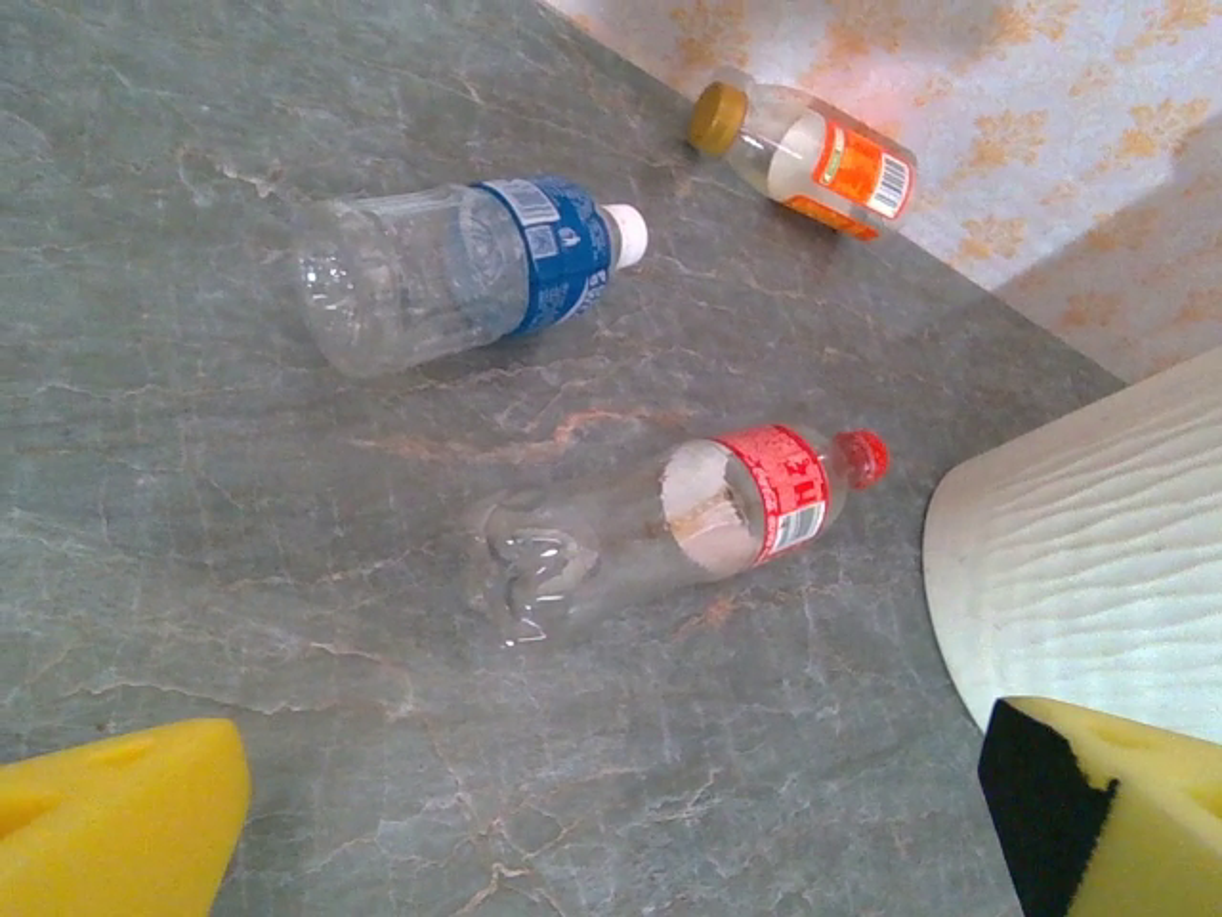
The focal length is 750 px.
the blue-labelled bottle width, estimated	6 cm
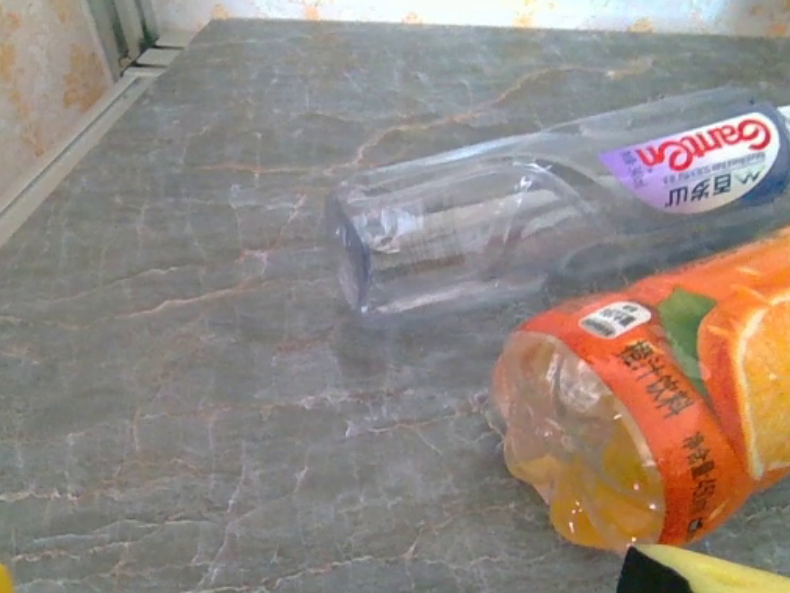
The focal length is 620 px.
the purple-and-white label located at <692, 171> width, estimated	3 cm
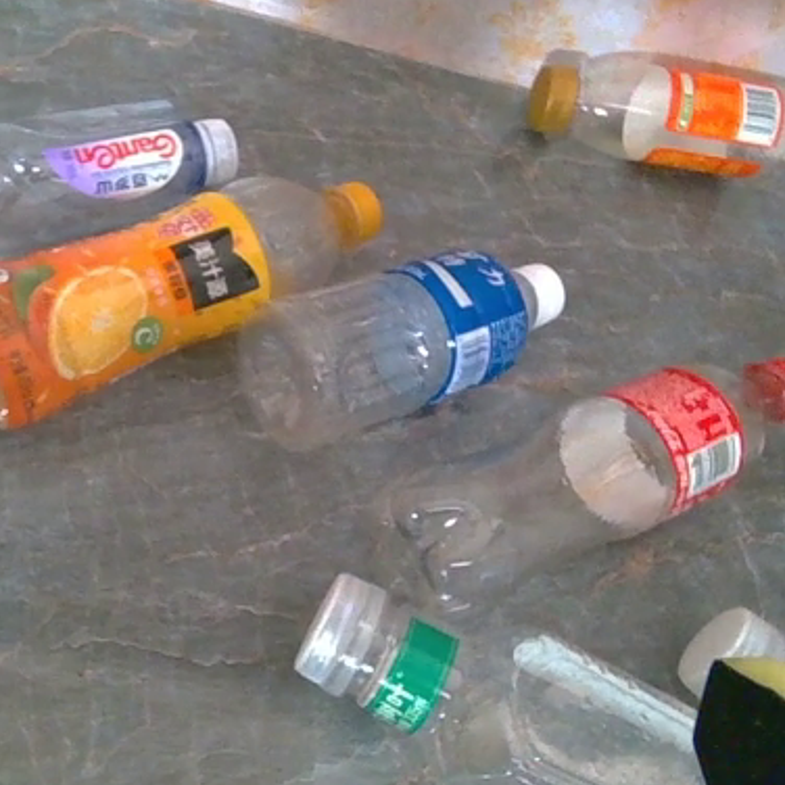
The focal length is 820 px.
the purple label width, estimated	3 cm
